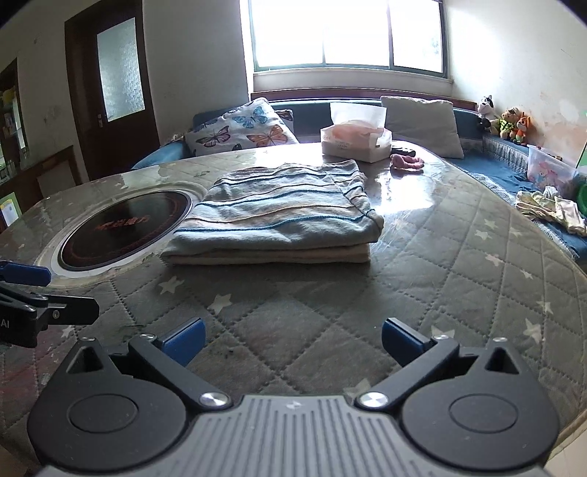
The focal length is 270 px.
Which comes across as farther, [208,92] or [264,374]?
[208,92]

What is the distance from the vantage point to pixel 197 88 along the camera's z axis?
171.4 centimetres

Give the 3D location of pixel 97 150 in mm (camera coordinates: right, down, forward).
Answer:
(-1910, -1010, 2020)

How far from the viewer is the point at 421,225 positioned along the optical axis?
0.936 ft

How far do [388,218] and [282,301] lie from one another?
17.0cm

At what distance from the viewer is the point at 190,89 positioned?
1.709 m

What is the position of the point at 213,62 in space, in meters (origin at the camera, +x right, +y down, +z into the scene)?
(-0.597, -1.437, 1.617)

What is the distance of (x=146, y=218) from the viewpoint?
0.370m

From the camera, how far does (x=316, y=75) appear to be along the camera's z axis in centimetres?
218.3

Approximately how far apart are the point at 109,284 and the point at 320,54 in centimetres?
285.3

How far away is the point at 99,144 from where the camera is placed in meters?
2.026

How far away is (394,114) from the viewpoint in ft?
5.501

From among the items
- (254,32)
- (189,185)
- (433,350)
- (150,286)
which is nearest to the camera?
(433,350)

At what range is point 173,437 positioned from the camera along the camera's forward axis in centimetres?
4.1

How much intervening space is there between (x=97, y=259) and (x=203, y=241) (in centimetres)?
17.8

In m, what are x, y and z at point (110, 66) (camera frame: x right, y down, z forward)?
(-1.755, -1.797, 1.694)

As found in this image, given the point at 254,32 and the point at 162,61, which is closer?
the point at 162,61

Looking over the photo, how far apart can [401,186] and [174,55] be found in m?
2.116

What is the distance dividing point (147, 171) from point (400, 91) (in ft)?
7.890

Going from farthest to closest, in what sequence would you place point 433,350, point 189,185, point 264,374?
1. point 189,185
2. point 264,374
3. point 433,350

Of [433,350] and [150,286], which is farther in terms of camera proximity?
[150,286]

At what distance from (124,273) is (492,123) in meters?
2.489

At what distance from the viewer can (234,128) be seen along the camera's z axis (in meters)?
1.532
